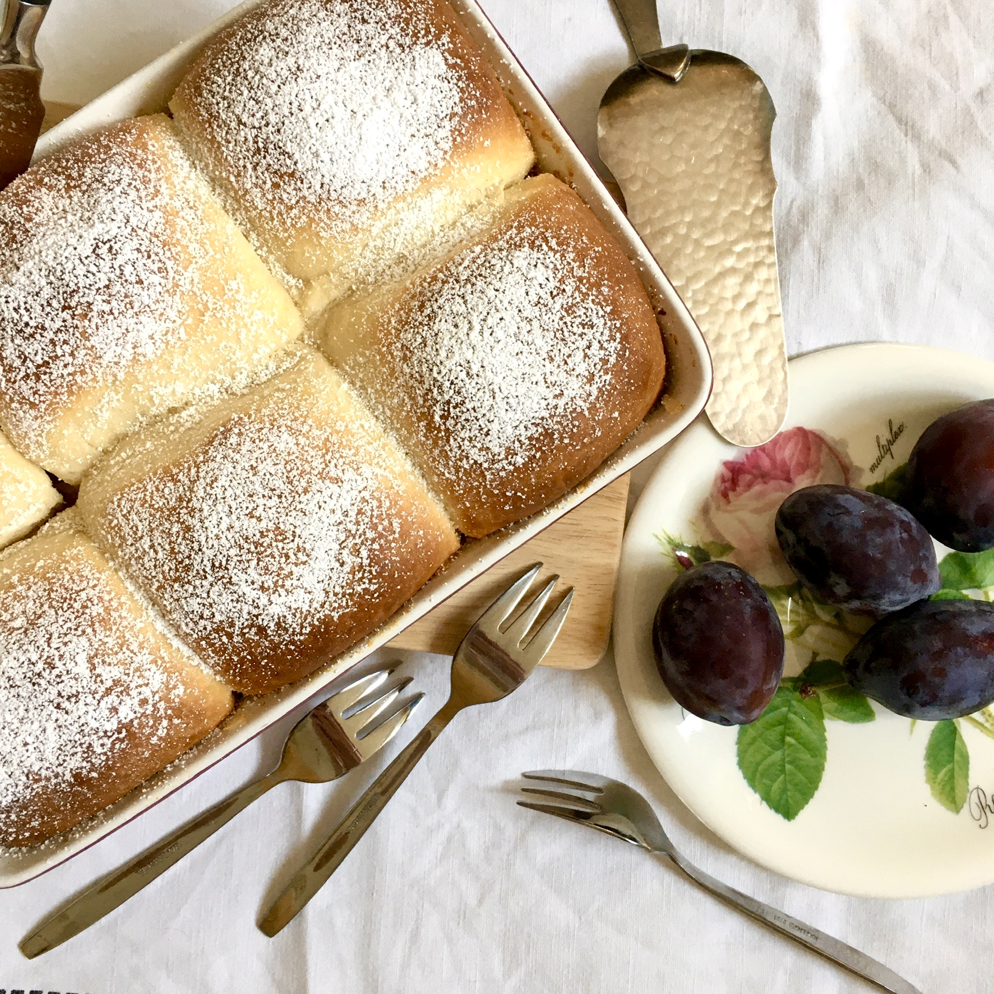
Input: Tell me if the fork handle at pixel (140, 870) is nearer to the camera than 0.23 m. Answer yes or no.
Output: no
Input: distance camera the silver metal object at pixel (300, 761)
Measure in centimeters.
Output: 37.0
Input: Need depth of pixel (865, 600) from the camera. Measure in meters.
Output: 0.348
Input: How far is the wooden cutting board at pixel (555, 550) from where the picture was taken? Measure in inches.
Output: 14.4
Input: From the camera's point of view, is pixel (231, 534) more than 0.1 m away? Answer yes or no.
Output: yes
